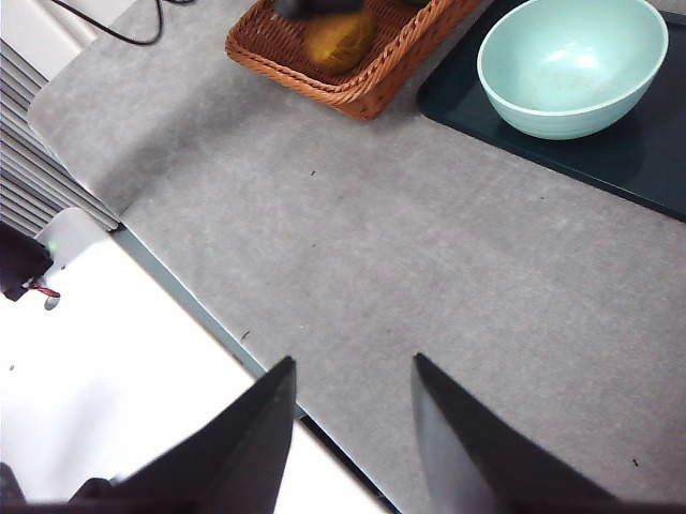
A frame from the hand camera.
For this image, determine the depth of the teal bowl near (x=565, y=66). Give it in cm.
About 38.5 cm
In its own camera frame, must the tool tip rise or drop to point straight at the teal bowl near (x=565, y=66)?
Up
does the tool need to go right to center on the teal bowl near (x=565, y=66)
Yes
